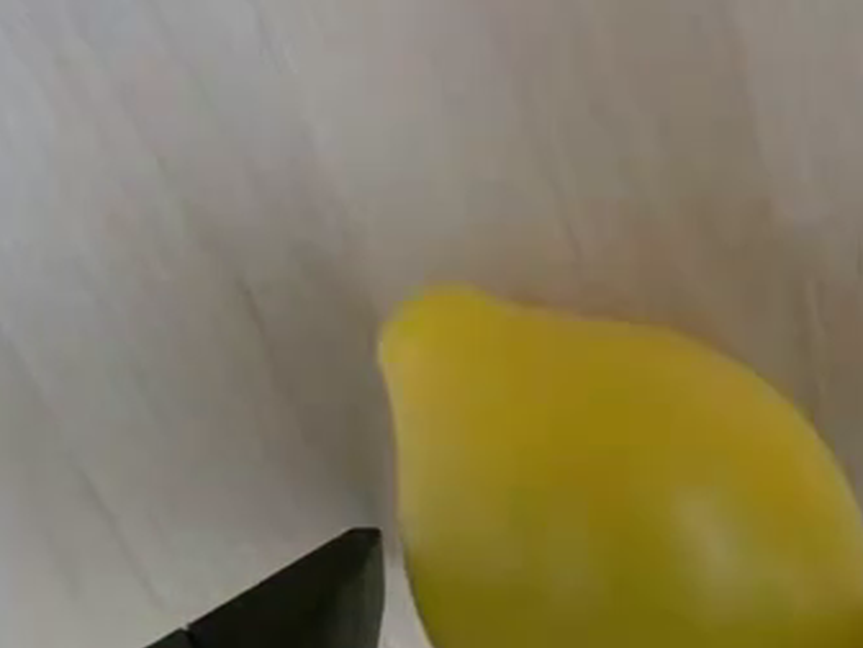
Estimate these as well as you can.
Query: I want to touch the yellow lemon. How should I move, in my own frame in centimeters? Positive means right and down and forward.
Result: [0.2, -1.7, -2.8]
